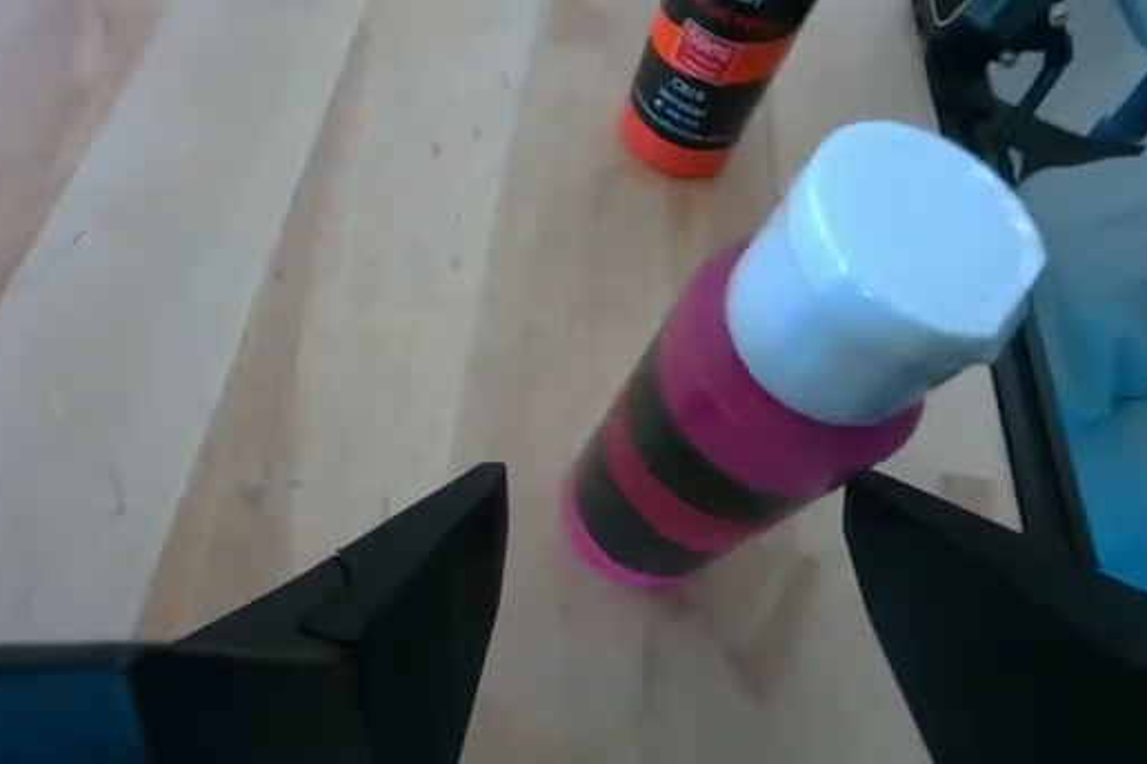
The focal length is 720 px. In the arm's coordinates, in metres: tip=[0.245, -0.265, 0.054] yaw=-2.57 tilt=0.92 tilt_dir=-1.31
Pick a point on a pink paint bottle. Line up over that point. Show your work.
Pink paint bottle: at (788, 387)
Going straight down, the gripper lands at: (679, 496)
Error right in the picture ≈ -0.006 m, ignoring height (the point only appears right of the landing spot because of the viewpoint)
Error up in the picture ≈ -0.002 m
Picture right, in the arm's axes = (cos(yaw), sin(yaw)) = (cos(-2.57), sin(-2.57)) = (-0.841, -0.541)
Picture up, in the arm's axes = (-sin(yaw), cos(yaw)) = (0.541, -0.841)
Move = error right × picture right + error up × picture up = -0.006 × (-0.841, -0.541) + (-0.002) × (0.541, -0.841) = (0.004, 0.005) m
Target = tip + move = (0.245, -0.265) + (0.004, 0.005) = (0.249, -0.260) m
Length of the move = √(0.004² + 0.005²) = 0.006 m
Lined up to begin with (within 0.02 m)? 0.006 < 0.02, so yes
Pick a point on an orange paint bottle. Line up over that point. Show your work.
Orange paint bottle: at (716, 65)
Going straight down, the gripper lands at: (679, 496)
Error right in the picture ≈ 0.015 m
Error up in the picture ≈ 0.106 m
Picture right, in the arm's axes = (cos(yaw), sin(yaw)) = (cos(-2.57), sin(-2.57)) = (-0.841, -0.541)
Picture up, in the arm's axes = (-sin(yaw), cos(yaw)) = (0.541, -0.841)
Move = error right × picture right + error up × picture up = 0.015 × (-0.841, -0.541) + 0.106 × (0.541, -0.841) = (0.045, -0.097) m
Target = tip + move = (0.245, -0.265) + (0.045, -0.097) = (0.290, -0.362) m
Length of the move = √(0.045² + (-0.097)²) = 0.107 m
Lined up to begin with (within 0.02 m)? 0.107 ≥ 0.02, so no
